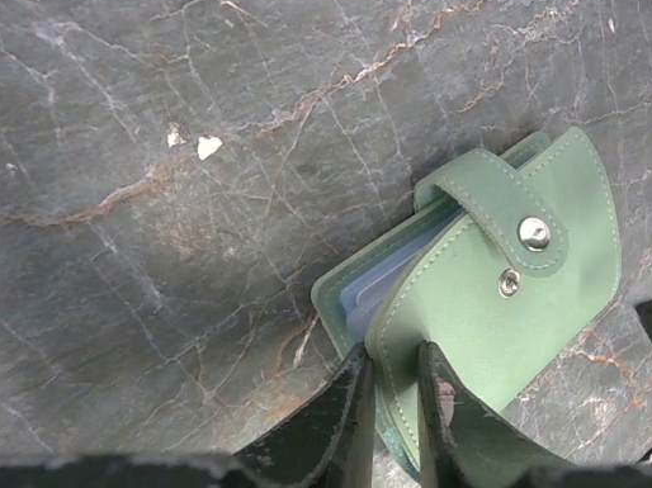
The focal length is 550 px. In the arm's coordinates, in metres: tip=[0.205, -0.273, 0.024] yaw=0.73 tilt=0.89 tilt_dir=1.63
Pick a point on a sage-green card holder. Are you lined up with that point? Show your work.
Sage-green card holder: at (506, 284)
Going straight down, the gripper lands at: (394, 355)
Error right in the picture ≈ 0.036 m
Error up in the picture ≈ 0.016 m
Picture right, in the arm's axes = (cos(yaw), sin(yaw)) = (cos(0.73), sin(0.73)) = (0.745, 0.667)
Picture up, in the arm's axes = (-sin(yaw), cos(yaw)) = (-0.667, 0.745)
Move = error right × picture right + error up × picture up = 0.036 × (0.745, 0.667) + 0.016 × (-0.667, 0.745) = (0.016, 0.036) m
New position = tip + move = (0.205, -0.273) + (0.016, 0.036) = (0.221, -0.237) m
Distance to move = √(0.016² + 0.036²) = 0.039 m
Lined up (within 0.02 m)? 0.039 ≥ 0.02, so no
